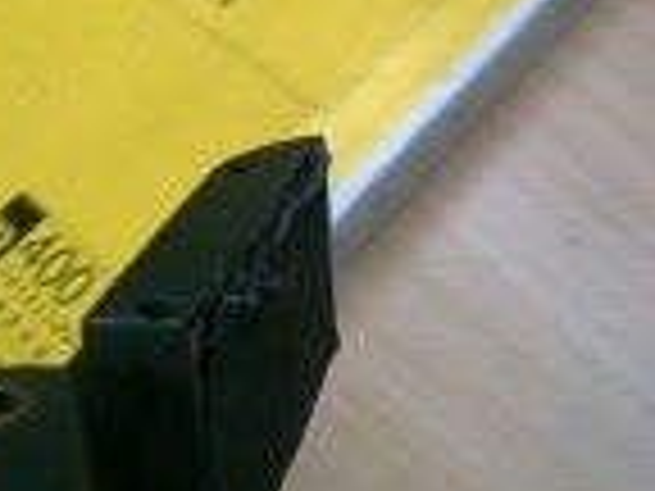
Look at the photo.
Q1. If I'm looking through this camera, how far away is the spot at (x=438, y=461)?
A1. The depth is 15.9 cm.

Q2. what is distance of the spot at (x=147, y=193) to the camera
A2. 17.8 cm.

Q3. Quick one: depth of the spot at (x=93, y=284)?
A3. Depth: 17.3 cm.

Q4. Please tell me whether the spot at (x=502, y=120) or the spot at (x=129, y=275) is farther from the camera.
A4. the spot at (x=502, y=120)

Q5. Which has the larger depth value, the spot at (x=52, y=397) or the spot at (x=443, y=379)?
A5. My answer is the spot at (x=443, y=379).

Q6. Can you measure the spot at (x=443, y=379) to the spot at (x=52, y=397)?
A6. Roughly 9.9 cm in a straight line.

